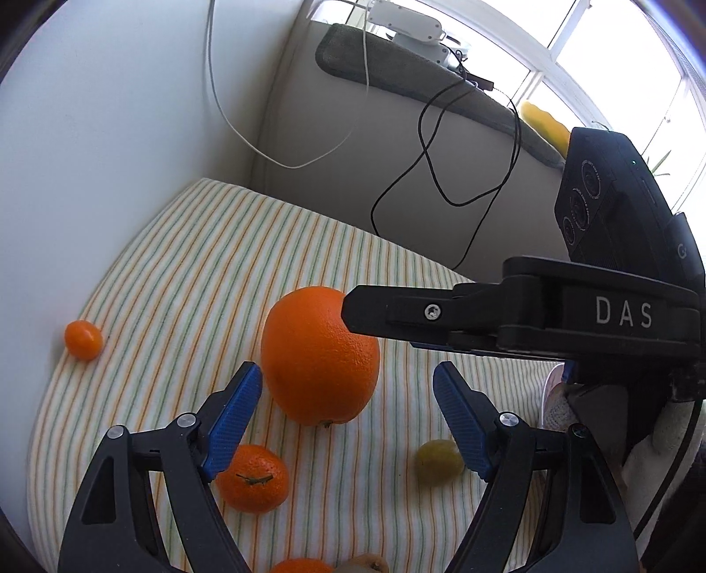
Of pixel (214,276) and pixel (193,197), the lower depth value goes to pixel (214,276).
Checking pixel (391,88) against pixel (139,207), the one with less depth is pixel (139,207).
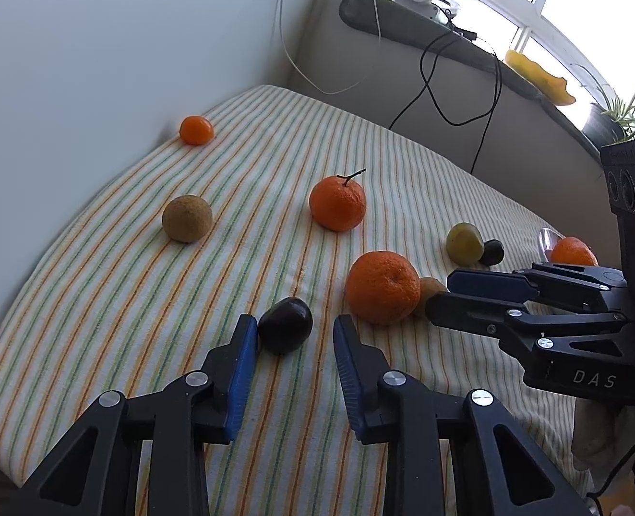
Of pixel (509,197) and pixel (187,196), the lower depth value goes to pixel (187,196).
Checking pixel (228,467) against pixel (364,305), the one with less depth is pixel (228,467).
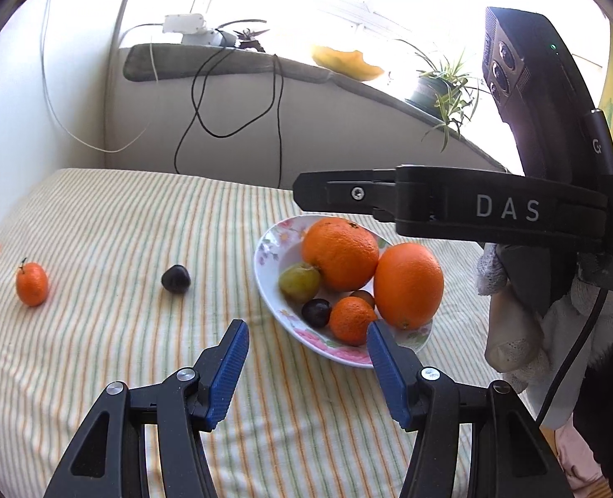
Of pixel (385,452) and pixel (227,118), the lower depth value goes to pixel (385,452).
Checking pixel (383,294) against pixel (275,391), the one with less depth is pixel (275,391).
